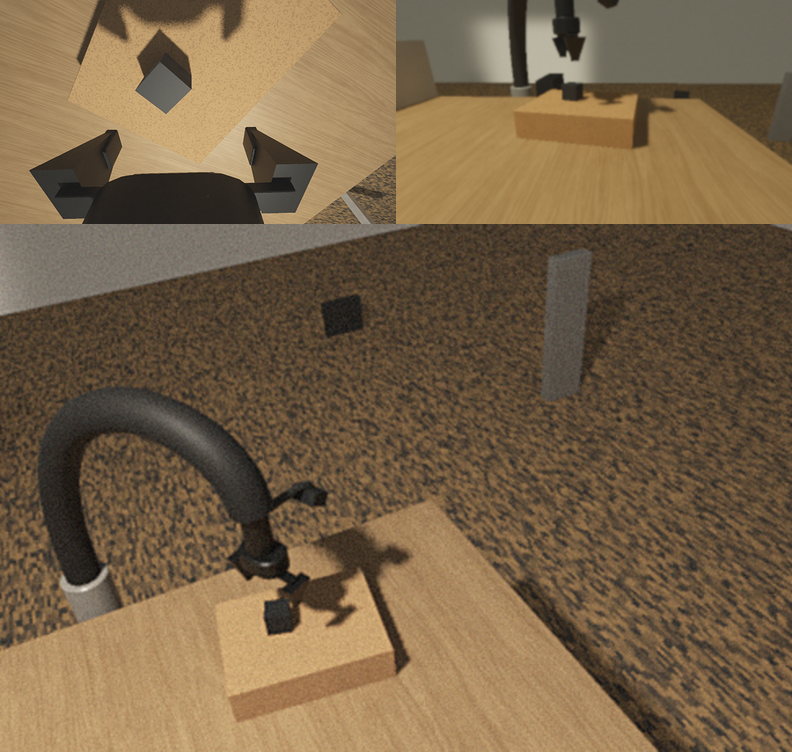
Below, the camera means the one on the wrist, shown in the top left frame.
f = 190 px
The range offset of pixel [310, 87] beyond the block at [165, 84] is 4.7 in.
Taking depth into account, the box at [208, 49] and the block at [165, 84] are 2.5 in apart.
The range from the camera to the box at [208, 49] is 8.2 in.
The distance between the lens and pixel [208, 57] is 8.4 in.
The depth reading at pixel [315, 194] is 17.4 in.
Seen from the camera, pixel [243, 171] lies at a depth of 15.7 in.
